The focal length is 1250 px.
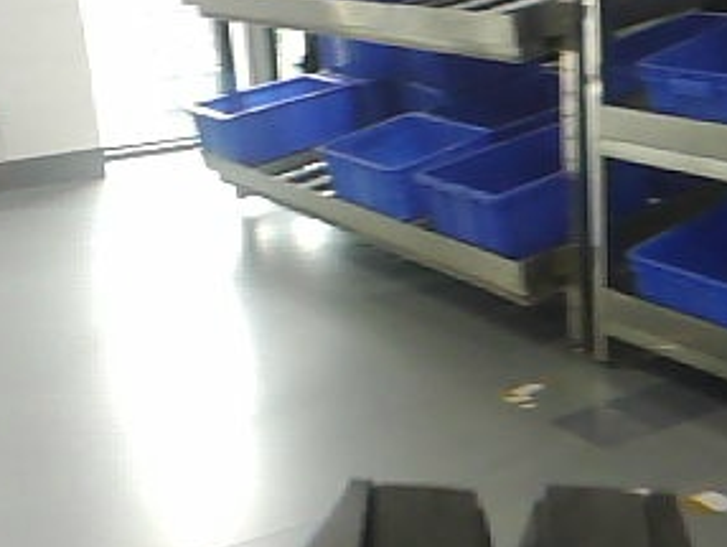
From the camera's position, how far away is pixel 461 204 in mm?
2722

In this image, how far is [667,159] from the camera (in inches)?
89.35

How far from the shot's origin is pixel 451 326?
9.396 feet

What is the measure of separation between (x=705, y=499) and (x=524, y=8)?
1.044 metres

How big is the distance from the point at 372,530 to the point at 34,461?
2.374 meters

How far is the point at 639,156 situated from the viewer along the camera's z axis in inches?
91.89

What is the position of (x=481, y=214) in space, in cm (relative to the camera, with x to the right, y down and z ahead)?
(25.1, -12.4, 265.7)

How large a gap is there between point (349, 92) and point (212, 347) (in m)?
1.156

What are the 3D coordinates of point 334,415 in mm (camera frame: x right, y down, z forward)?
(-56, 277, 2452)

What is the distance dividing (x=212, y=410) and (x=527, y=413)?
2.070ft

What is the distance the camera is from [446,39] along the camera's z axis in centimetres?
269.4

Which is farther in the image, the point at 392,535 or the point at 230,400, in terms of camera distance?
the point at 230,400

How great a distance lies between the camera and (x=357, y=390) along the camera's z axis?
8.431ft

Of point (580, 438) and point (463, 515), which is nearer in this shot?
point (463, 515)

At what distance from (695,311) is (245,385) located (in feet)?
3.081

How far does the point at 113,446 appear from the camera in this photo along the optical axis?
241.2cm

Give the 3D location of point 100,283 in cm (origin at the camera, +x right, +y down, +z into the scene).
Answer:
(-69.3, 2.8, 342.0)

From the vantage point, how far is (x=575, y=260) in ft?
8.462

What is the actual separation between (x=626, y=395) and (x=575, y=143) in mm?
511

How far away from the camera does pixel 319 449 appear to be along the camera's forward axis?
91.18 inches
